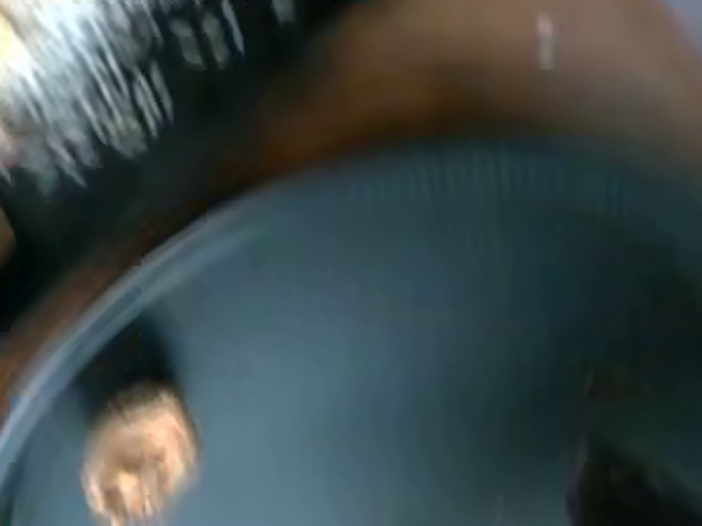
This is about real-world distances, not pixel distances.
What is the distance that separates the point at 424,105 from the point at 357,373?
0.10m

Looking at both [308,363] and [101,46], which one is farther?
[308,363]

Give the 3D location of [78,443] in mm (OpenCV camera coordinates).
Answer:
(-96, 63, 225)

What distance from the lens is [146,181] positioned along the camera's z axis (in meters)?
0.20

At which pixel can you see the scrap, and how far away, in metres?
[136, 457], 0.231 metres

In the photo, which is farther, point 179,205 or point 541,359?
point 541,359

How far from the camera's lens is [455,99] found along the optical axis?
0.23 metres

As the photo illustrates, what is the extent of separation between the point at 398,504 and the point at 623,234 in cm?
14.1

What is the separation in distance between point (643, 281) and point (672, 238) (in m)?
0.02

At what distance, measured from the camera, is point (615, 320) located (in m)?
0.28

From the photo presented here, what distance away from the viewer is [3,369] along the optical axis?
212mm

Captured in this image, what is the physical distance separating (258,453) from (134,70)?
0.482 ft

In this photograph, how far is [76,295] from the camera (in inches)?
8.21

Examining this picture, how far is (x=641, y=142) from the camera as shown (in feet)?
0.85

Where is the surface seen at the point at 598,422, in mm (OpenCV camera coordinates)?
(105, 69, 302)

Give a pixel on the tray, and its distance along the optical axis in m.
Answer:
(439, 344), 0.261 m

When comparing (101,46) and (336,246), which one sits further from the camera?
(336,246)

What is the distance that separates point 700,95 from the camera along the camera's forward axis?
260 millimetres

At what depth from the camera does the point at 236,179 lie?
0.699 ft
